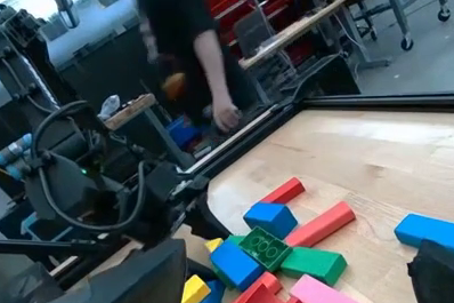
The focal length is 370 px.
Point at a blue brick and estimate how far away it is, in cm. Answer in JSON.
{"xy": [234, 262], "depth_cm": 38.2}
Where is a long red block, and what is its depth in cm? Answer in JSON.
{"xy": [338, 216], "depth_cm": 38.1}
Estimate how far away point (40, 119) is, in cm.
46.2
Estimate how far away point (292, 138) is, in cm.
69.0
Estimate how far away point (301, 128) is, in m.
0.711
